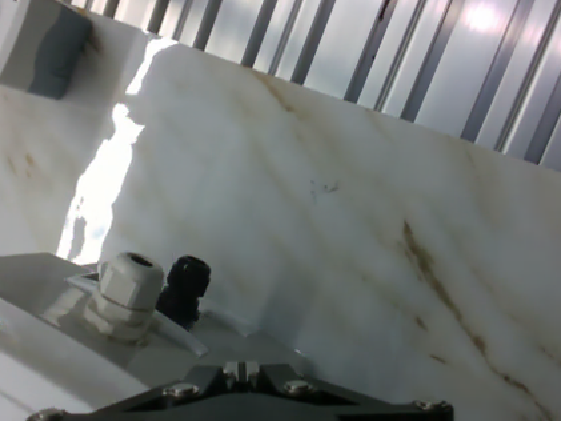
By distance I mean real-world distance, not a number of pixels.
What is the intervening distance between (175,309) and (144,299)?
0.098m

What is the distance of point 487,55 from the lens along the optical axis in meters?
0.393

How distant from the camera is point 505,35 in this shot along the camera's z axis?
39.0 cm

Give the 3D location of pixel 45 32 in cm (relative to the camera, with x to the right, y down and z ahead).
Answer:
(-16.5, -12.5, 41.7)

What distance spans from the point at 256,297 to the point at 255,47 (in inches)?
7.06

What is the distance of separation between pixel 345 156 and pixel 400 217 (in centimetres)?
5.5

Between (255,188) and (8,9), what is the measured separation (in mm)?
204

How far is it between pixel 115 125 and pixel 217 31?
0.347ft

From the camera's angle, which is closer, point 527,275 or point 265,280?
point 527,275

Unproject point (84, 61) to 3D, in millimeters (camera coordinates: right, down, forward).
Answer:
(-152, -115, 460)

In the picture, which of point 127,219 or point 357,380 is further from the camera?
point 127,219

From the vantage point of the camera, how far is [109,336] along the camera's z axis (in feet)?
0.850

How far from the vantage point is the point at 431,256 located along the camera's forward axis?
0.399 meters

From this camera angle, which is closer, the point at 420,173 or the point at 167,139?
the point at 420,173

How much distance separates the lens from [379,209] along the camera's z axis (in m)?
0.407

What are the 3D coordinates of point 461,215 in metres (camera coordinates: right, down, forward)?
(0.116, 0.003, 0.395)

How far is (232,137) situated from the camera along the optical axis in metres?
0.433

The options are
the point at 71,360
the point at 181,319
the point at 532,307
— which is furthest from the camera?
the point at 532,307

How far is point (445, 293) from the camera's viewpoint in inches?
15.62

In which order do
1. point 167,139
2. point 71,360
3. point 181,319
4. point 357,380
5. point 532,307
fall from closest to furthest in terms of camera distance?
point 71,360 < point 181,319 < point 532,307 < point 357,380 < point 167,139

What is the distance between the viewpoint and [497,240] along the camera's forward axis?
15.32 inches

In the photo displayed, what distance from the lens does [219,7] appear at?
0.439 metres

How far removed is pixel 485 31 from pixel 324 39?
10.4 centimetres
